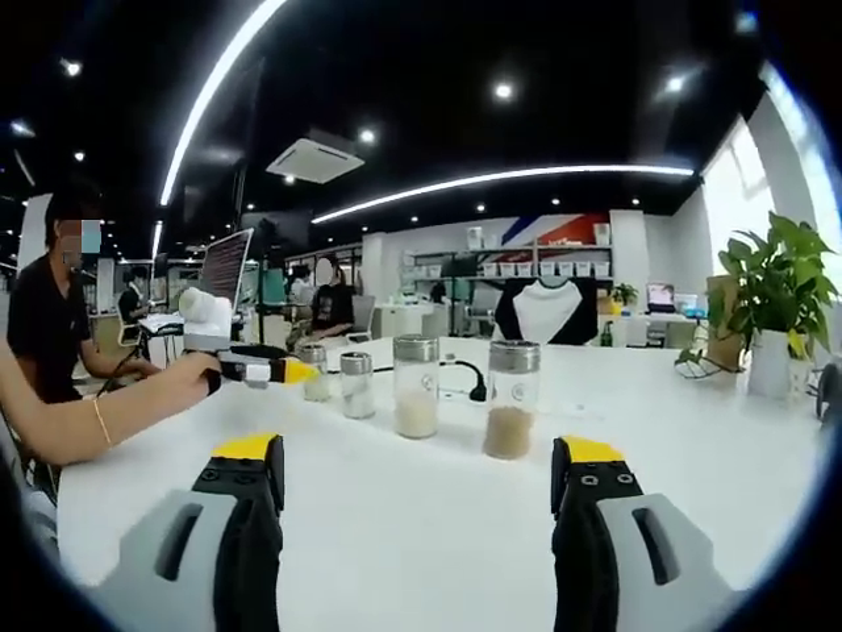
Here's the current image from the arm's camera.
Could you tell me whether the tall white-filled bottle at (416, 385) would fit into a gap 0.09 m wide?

Yes

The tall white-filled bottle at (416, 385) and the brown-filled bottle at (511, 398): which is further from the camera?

The tall white-filled bottle lies farther out.

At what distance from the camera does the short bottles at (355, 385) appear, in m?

About 0.359 m.

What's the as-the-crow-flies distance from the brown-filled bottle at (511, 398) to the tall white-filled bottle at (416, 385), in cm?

Looks like 10.7 cm.

